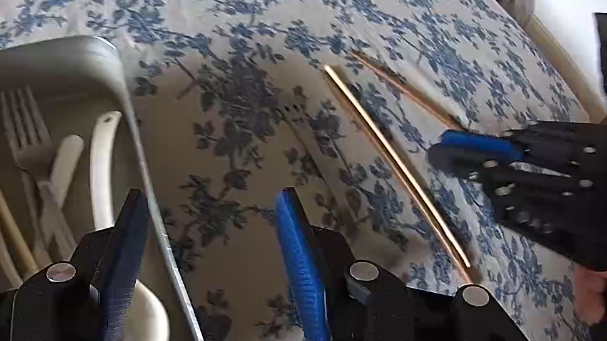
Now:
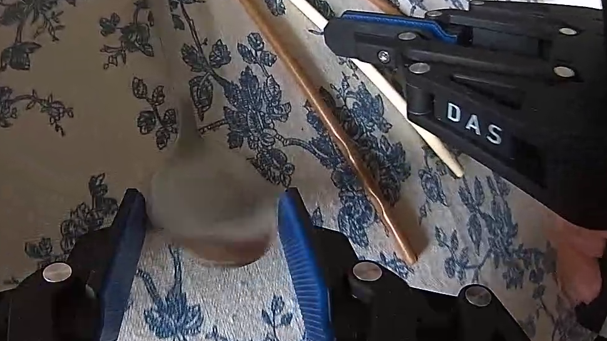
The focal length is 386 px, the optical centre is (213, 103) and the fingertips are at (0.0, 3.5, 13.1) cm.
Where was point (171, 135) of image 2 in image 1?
[340, 227]
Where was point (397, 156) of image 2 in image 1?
[463, 228]
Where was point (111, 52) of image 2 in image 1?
[297, 176]
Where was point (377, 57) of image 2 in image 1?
[468, 175]
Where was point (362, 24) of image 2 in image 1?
[455, 149]
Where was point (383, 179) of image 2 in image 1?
[456, 243]
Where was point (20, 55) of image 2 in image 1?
[238, 179]
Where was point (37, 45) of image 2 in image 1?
[247, 171]
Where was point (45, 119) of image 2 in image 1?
[266, 223]
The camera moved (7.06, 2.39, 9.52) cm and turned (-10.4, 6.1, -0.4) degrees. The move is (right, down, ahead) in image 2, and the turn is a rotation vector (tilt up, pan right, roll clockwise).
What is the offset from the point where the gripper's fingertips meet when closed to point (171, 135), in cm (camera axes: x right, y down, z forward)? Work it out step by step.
In image 1: (340, 227)
Lens distortion: too large to triangulate
Depth ≈ 14.4 cm
Right of the camera = (x - centre x) × depth / focal length = (171 - 213) × 14.4 / 386 = -1.6 cm
Down from the camera = (y - centre y) × depth / focal length = (135 - 103) × 14.4 / 386 = 1.2 cm
Offset = (right, down, depth) - fingertips = (-1.6, 1.2, 14.4) - (0.0, 3.5, 13.1) = (-1.6, -2.3, 1.3) cm
Is that point where the fingertips would close? no
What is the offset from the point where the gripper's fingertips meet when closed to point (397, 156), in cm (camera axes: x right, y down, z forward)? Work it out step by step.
In image 1: (463, 228)
Lens distortion: too large to triangulate
Depth ≈ 16.0 cm
Right of the camera ≈ 8.3 cm
Down from the camera ≈ 2.4 cm
Offset = (right, down, depth) - fingertips = (8.3, 2.4, 16.0) - (0.0, 3.5, 13.1) = (8.3, -1.1, 2.9) cm
Is that point where the fingertips would close? no
